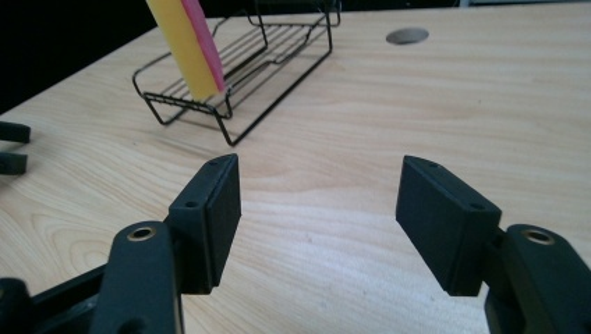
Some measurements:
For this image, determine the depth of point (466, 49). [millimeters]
That's 317 mm.
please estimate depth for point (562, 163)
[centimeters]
Estimated at 19.3 cm.
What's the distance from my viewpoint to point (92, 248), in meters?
The depth is 0.229 m.
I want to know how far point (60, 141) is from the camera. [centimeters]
Close to 36.9 cm.
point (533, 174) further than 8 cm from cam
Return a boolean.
true
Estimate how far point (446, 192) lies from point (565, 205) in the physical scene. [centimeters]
Somewhere around 15.1 cm.
